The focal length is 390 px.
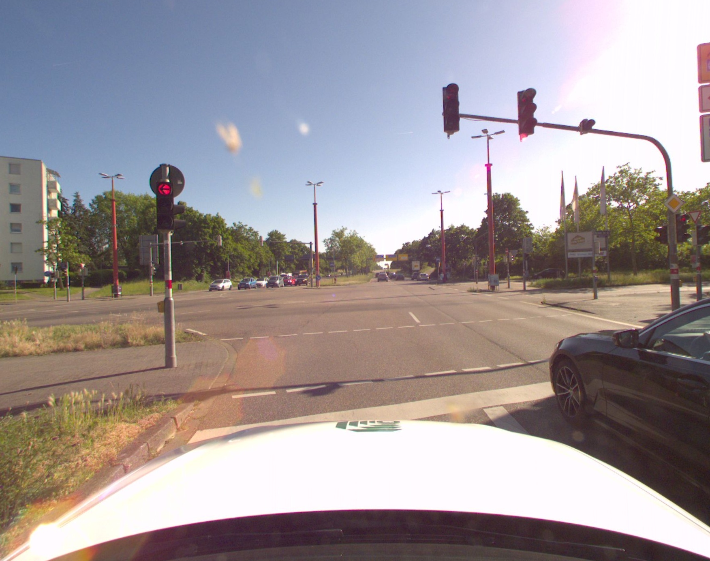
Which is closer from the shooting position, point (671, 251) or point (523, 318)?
point (523, 318)

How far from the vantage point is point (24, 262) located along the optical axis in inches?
2236

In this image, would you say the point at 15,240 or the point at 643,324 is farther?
the point at 15,240

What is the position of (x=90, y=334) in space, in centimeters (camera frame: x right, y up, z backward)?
(-629, -126, -955)

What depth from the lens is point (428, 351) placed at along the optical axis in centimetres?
768

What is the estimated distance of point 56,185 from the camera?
62.9 metres

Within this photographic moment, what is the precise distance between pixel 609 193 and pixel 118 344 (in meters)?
40.8

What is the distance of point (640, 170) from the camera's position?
34913 millimetres

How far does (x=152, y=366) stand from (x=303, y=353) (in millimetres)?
2690

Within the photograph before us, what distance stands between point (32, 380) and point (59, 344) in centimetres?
324

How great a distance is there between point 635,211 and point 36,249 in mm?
74445

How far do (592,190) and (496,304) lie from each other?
27.2 meters

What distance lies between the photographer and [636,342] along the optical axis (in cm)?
299

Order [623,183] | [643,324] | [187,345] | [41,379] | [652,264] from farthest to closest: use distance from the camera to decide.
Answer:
[652,264] > [623,183] > [187,345] > [41,379] > [643,324]

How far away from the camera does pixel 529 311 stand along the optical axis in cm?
1482

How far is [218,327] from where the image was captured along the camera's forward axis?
12181 millimetres

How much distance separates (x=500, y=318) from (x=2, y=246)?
226 ft

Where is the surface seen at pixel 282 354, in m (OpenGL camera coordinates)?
(-1.43, -1.44, -7.88)

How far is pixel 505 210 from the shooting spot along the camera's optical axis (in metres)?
63.5

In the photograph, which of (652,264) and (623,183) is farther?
(652,264)

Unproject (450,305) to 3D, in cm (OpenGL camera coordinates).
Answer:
(444, -112, -1818)

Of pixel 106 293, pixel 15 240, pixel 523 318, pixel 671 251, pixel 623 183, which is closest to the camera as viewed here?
pixel 523 318

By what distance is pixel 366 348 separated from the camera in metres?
8.20
